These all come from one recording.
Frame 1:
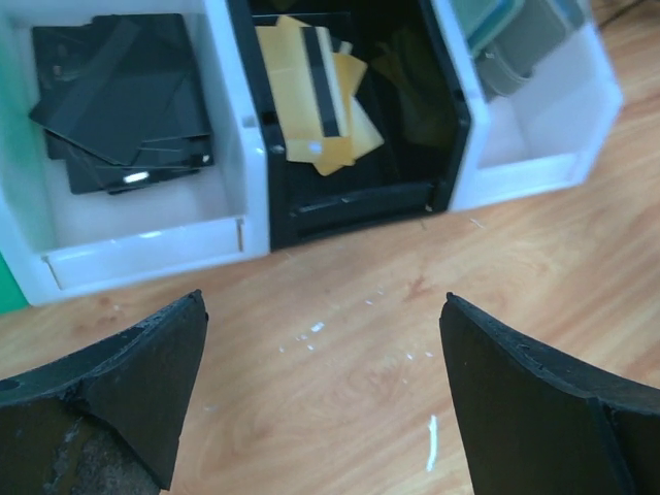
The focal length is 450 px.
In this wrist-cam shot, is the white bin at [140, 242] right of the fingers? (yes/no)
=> no
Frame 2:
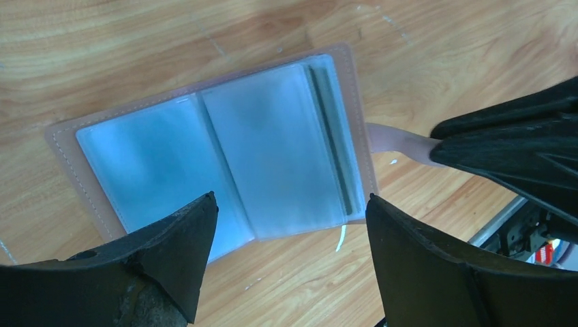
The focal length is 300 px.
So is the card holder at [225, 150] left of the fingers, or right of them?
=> left
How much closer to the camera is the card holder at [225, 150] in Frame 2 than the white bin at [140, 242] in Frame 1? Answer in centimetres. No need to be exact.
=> 5 centimetres
